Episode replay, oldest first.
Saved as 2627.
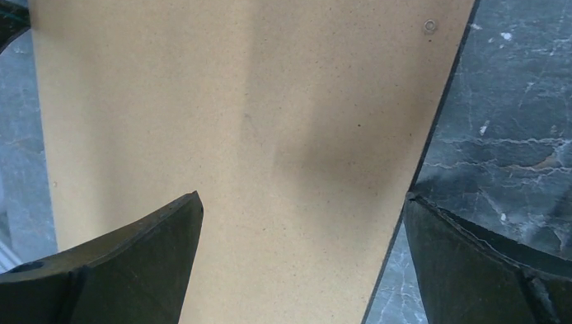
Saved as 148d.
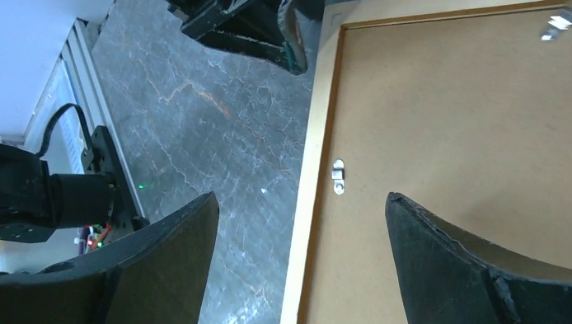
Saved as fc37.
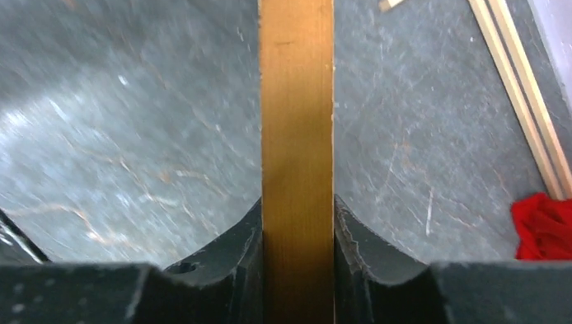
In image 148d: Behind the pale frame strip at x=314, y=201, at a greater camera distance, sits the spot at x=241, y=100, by 7 centimeters.
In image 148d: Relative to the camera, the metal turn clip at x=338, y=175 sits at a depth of 24 centimeters.
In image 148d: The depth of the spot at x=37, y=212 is 36 centimeters.
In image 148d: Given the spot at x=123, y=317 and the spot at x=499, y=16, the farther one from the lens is the spot at x=499, y=16.
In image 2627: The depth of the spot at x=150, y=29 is 21 centimeters.
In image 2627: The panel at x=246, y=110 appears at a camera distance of 19 centimeters.
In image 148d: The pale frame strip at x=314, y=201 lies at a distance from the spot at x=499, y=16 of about 15 centimeters.
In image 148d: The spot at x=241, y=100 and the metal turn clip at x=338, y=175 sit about 13 centimeters from each other.
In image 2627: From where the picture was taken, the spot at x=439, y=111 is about 13 centimeters away.
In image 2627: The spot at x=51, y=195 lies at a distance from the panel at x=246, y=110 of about 27 centimeters.
